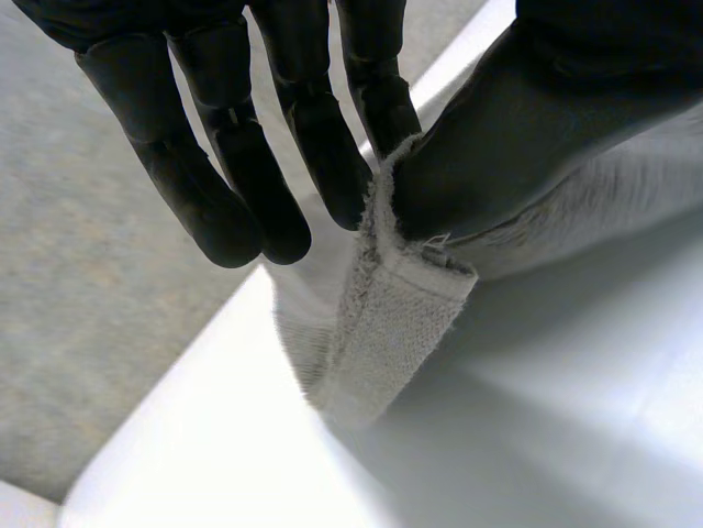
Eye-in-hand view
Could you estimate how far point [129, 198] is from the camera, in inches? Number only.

21.9

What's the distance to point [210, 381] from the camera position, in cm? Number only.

49.2

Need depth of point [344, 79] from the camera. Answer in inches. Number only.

26.8

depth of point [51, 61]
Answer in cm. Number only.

49.7

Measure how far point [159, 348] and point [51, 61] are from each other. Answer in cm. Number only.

37.5

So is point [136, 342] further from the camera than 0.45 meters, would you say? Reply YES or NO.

YES

